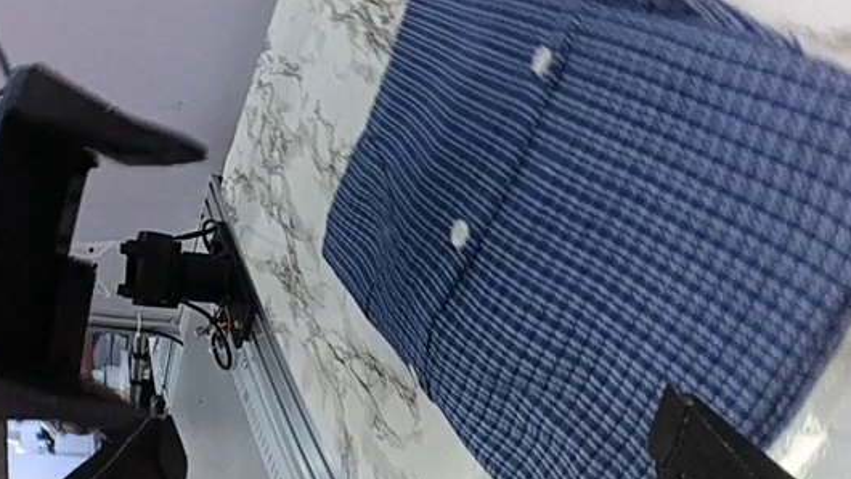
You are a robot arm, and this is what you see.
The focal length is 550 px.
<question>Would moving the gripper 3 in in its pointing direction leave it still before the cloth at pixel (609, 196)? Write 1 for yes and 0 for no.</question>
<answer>1</answer>
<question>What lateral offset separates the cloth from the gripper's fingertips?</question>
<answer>right by 3.2 in</answer>
